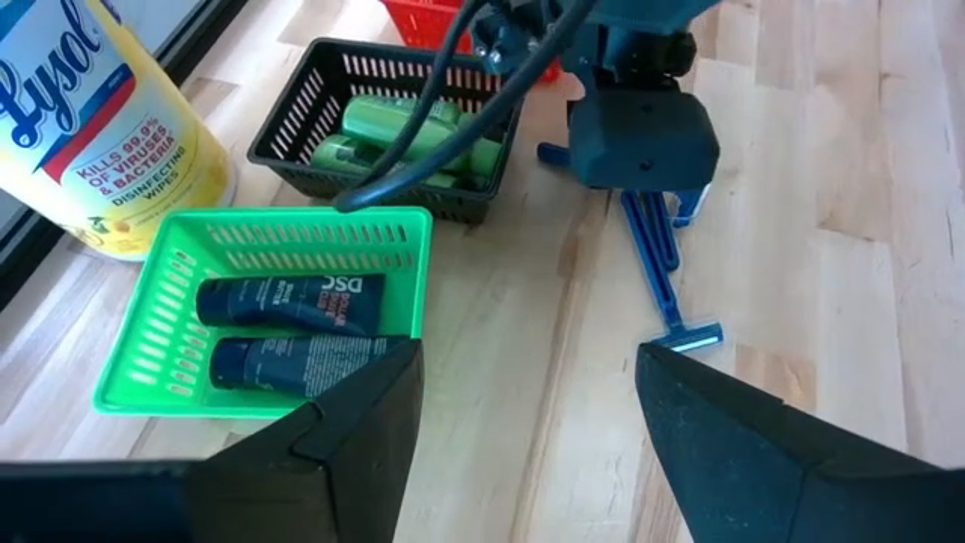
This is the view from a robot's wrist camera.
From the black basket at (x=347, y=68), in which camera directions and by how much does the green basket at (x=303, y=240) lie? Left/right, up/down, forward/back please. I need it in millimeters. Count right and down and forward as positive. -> -8, +128, -60
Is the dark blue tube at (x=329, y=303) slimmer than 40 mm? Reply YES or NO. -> YES
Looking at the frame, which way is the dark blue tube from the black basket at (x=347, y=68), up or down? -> down
